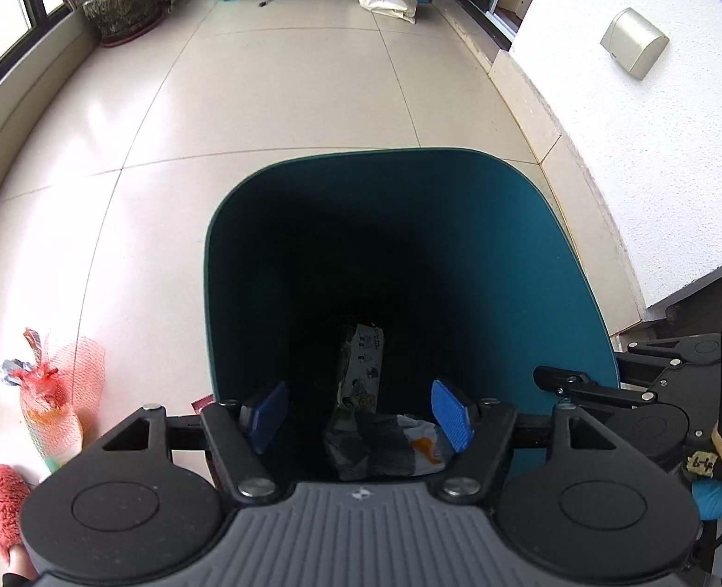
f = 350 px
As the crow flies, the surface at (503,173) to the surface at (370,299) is 20 centimetres.
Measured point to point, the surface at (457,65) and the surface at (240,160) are 64 centimetres apart.
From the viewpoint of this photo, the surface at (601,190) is 48 centimetres away.
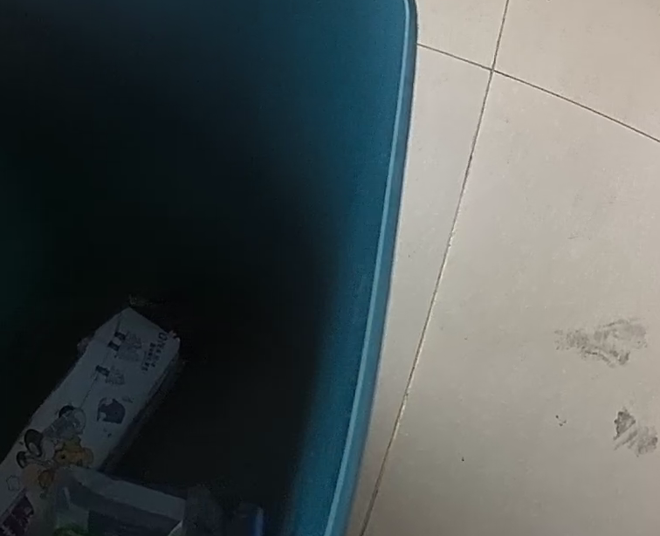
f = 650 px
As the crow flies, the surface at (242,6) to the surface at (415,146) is 32 centimetres.
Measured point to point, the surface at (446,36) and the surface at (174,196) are 38 centimetres apart.
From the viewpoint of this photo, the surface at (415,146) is 48 centimetres away.
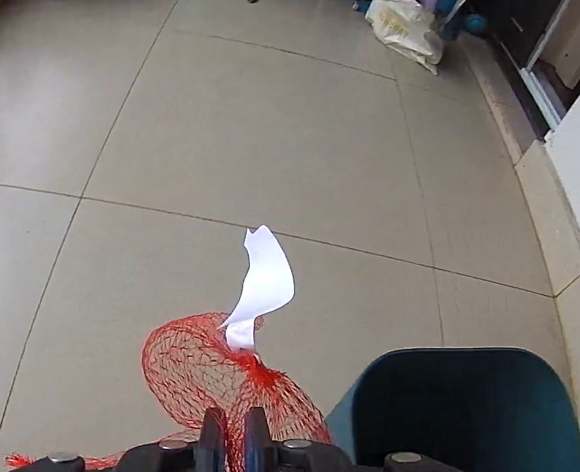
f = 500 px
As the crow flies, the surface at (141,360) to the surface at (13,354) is 16 centimetres.
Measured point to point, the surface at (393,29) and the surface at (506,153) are 43 centimetres apart.
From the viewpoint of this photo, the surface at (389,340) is 68 centimetres away.
